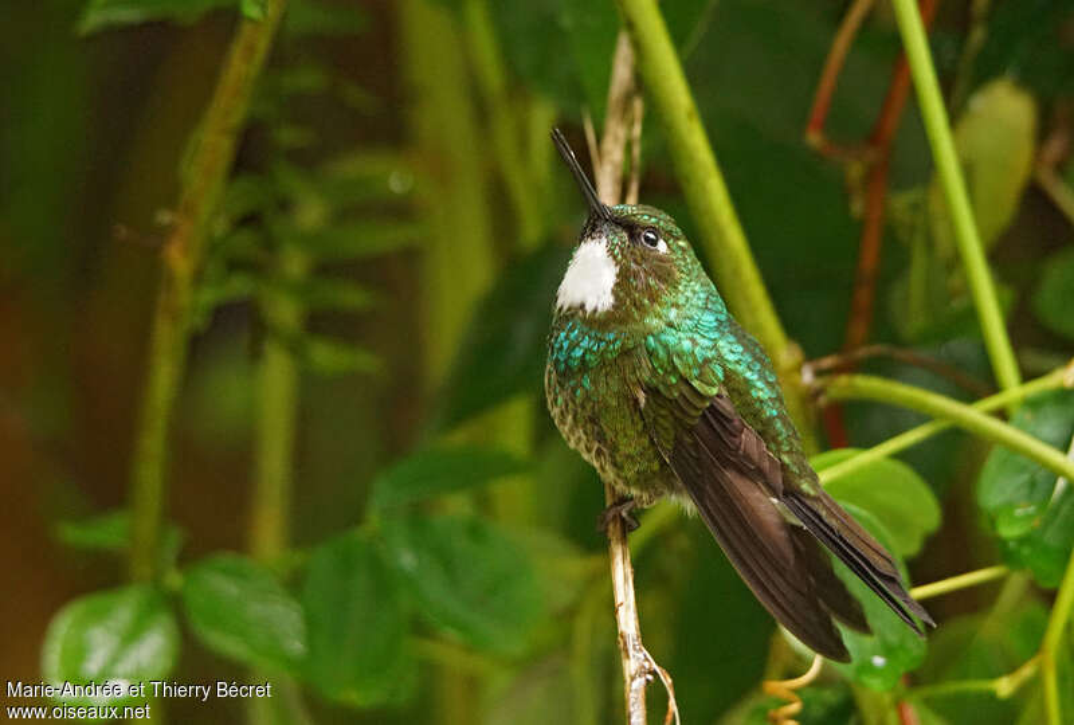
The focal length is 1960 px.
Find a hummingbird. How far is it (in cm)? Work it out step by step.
Location: (698, 419)
Edge pixels: (553, 129), (847, 657)
Apparent size = sqrt((847 - 553)^2 + (657 - 129)^2) = 604 px
Physical size: about 9.7 cm
Depth = focal length * physical size / apparent size = 1960 * 9.7 / 604 = 31.5 cm
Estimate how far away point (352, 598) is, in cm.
34.2
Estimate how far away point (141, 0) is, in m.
0.34
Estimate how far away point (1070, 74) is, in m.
0.40
